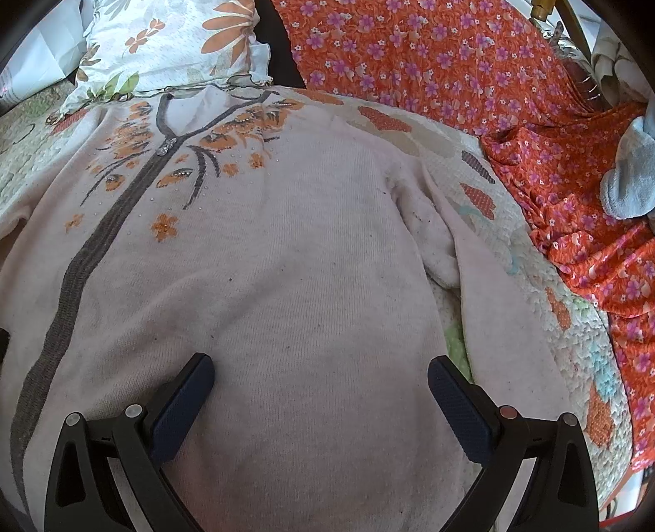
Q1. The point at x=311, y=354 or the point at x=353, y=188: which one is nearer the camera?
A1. The point at x=311, y=354.

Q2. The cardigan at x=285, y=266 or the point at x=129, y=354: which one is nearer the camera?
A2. The point at x=129, y=354.

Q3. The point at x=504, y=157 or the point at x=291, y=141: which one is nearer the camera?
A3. The point at x=291, y=141.

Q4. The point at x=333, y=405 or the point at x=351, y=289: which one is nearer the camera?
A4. The point at x=333, y=405.

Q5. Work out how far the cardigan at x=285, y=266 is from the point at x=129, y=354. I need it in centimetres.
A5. 8.6 cm.

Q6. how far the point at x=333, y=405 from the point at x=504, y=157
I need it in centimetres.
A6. 52.0 cm.

